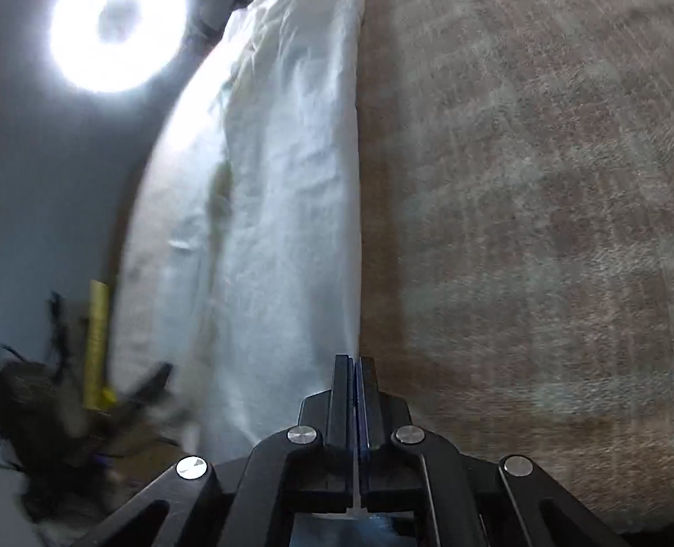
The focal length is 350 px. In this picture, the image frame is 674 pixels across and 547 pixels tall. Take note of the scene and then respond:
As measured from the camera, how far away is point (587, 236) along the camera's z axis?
0.314 ft

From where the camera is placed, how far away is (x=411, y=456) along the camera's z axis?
0.07m

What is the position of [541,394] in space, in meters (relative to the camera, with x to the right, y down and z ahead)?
(0.068, 0.040, 0.097)

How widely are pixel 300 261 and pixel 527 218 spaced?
4.08 inches

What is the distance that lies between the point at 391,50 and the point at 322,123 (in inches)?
2.68

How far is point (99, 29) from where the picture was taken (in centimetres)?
41.7

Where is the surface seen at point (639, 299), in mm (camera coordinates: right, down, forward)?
(96, 8, 80)

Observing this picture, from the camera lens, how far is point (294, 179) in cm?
18.4

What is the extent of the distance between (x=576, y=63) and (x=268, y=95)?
0.20 m

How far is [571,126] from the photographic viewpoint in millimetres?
103

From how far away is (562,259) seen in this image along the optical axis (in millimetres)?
101

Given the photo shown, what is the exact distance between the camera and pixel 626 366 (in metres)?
0.08

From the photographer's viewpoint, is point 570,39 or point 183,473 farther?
point 570,39

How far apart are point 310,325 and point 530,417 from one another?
0.10m

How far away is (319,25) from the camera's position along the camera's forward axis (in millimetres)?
206

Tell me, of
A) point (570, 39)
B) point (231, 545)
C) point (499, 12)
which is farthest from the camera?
point (499, 12)

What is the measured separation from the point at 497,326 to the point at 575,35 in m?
0.13

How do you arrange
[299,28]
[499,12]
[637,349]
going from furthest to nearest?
[299,28] > [499,12] > [637,349]

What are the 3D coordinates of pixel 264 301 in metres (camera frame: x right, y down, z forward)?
(-0.039, 0.015, 0.186)

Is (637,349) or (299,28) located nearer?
(637,349)

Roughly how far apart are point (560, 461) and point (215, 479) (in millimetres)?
105

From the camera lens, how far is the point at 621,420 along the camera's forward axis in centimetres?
7.5
